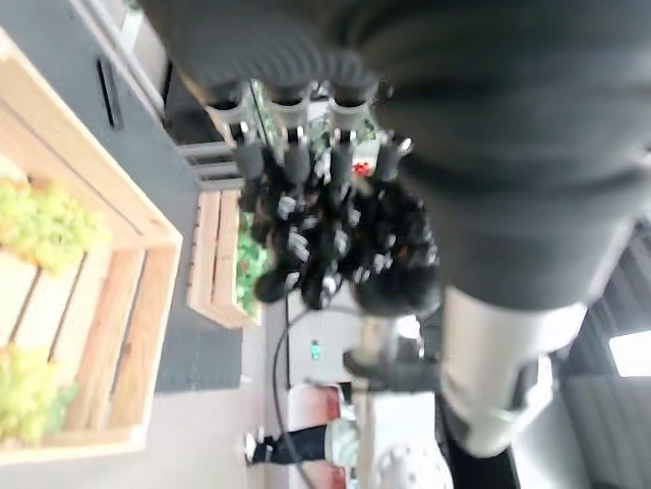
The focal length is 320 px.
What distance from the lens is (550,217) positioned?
0.198 feet

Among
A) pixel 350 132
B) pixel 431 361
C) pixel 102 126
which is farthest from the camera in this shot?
pixel 102 126

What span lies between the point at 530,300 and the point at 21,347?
468 mm

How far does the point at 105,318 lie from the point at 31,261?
4.58 inches

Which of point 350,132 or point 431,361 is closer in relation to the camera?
point 350,132

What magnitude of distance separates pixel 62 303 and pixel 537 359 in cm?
50.5

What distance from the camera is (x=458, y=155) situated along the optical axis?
61 mm

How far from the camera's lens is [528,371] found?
95 millimetres

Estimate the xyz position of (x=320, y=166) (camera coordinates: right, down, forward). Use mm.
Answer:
(-7, -57, 190)

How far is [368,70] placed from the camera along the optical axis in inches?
2.85

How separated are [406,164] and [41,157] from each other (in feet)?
1.588

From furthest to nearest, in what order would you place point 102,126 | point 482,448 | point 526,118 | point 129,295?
point 102,126 → point 129,295 → point 482,448 → point 526,118

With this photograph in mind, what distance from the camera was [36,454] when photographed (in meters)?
0.273

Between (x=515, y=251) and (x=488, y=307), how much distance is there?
0.020 meters

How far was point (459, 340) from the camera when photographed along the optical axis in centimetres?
9.8

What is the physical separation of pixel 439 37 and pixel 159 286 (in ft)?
1.777

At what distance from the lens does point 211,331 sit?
0.861 meters

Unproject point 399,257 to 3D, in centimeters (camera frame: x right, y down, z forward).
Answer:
(4.2, -0.4, 20.3)

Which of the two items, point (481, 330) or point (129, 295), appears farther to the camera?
point (129, 295)

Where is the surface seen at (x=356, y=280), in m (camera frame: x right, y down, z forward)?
(0.015, 0.011, 0.201)

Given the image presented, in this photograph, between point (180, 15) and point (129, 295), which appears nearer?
point (180, 15)

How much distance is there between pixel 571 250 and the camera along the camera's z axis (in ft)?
0.215

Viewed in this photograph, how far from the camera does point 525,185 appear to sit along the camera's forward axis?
0.058 metres
